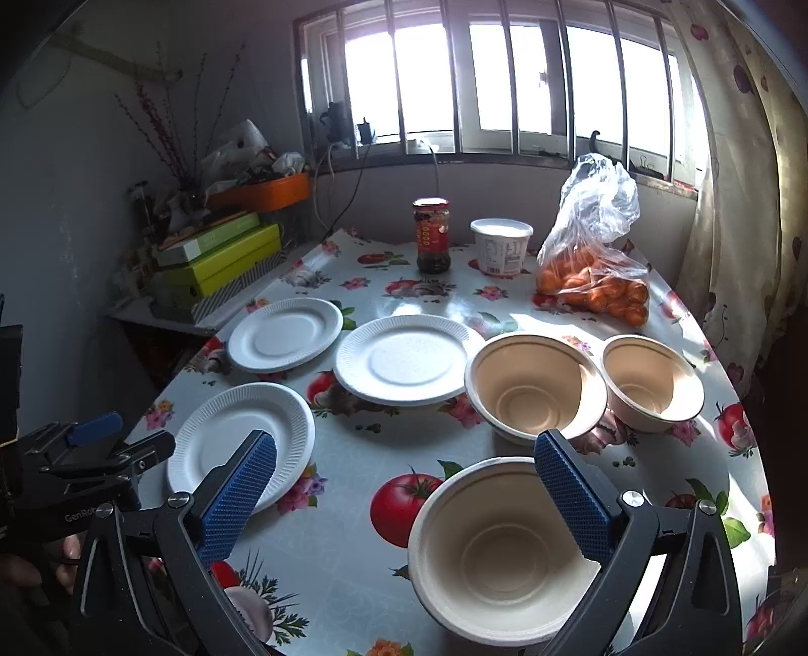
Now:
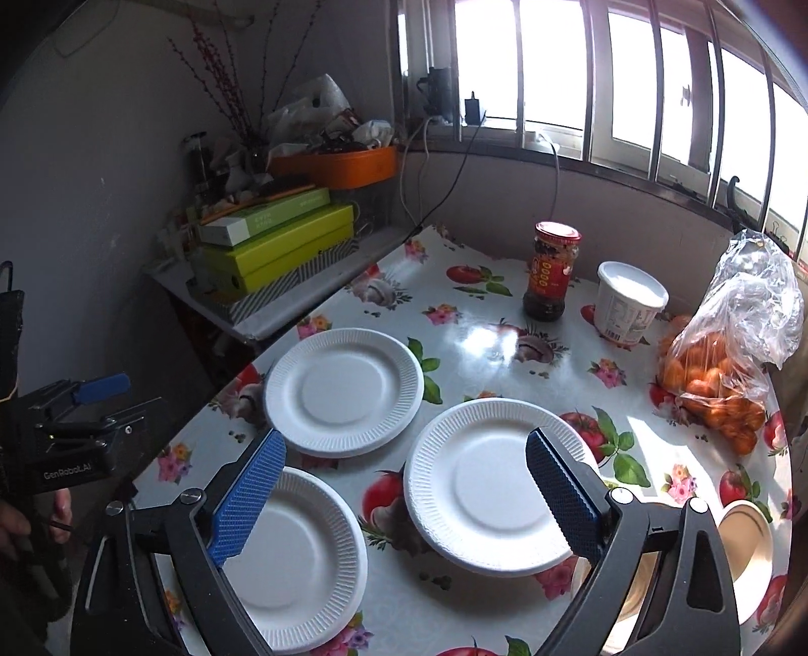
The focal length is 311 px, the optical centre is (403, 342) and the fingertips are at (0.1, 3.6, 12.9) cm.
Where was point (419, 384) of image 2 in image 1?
[339, 319]
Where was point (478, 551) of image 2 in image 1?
[395, 395]
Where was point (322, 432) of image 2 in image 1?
[272, 360]
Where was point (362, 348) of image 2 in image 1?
[296, 310]
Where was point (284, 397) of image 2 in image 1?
[242, 348]
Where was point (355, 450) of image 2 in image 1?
[297, 362]
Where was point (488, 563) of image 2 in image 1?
[402, 398]
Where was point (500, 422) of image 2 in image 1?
[401, 328]
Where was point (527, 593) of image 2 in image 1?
[446, 424]
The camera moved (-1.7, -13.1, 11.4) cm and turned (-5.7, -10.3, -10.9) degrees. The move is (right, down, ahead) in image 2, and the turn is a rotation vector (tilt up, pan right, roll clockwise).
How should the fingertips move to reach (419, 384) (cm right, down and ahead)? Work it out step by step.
Match in image 1: (339, 319)
Lens distortion: small
Without the rotation = (339, 319) rotated by (5.7, 10.3, 10.9) degrees = (403, 282)
Parallax in y = 282 − 384 = -102 px
Pixels from centre = 282 − 342 = -60 px
Depth = (focal length × move down − pixels from centre × move ahead) / parallax = (311 × (-13.1) − (-60) × 11.4) / (-102) = (-4074.1 − (-684)) / (-102) = -3390.1 / (-102) = 33.2 cm
Right of the camera = (x − centre x) × depth / focal length = (419 − 403) × 33.2 / 311 = 1.7 cm
Down from the camera = (y − centre y) × depth / focal length = (384 − 342) × 33.2 / 311 = 4.5 cm
Offset = (right, down, depth) − fingertips = (1.7, 4.5, 33.2) − (0.1, 3.6, 12.9) = (1.6, 0.9, 20.3) cm
Between the fingers? no
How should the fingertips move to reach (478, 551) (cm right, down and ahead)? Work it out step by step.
Match in image 1: (395, 395)
Lens distortion: too large to triangulate
Estimated depth ≈ 18.8 cm
Right of the camera ≈ 5.5 cm
Down from the camera ≈ 15.5 cm
Offset = (right, down, depth) − fingertips = (5.5, 15.5, 18.8) − (0.1, 3.6, 12.9) = (5.4, 11.9, 5.9) cm
Between the fingers? no
